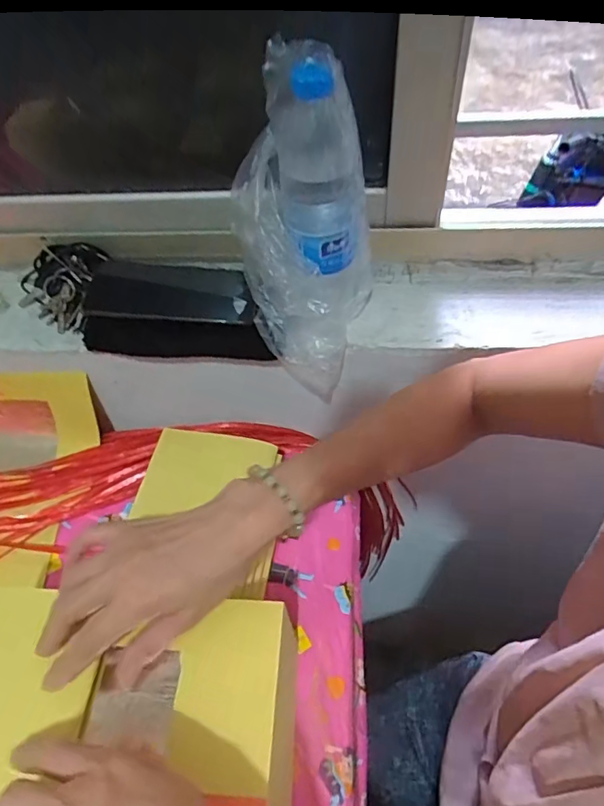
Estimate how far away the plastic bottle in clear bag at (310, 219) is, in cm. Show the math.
Opposite edges: (284, 41), (314, 394)
Actual size: about 32.9 cm
Apparent size = sqrt((314 - 284)^2 + (394 - 41)^2) = 354 px
Focal length: about 520 px
Depth = focal length * actual size / apparent size = 520 * 32.9 / 354 = 48.3 cm
